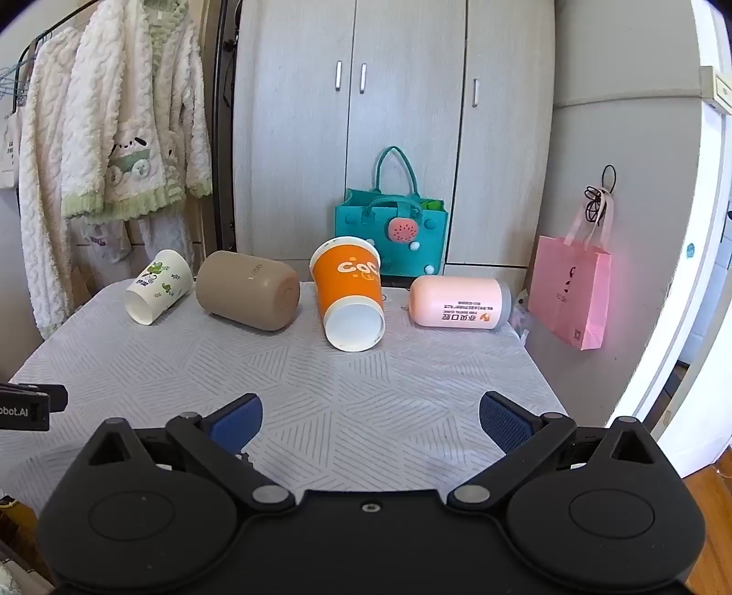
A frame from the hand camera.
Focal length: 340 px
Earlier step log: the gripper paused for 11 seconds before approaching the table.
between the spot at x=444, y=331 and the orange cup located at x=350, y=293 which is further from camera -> the spot at x=444, y=331
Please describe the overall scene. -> A black gripper faces a table on which several cups and cup-like containers are lying or standing in a row. Behind the table are pale cupboard doors and a teal bag. Fluffy cream garments hang on the left, and another bag hangs on the wall to the right.
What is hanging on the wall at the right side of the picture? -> It is a pink bag with handles.
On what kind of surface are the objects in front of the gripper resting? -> A light grey, patterned tabletop.
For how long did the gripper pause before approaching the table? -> The gripper paused for 11 seconds.
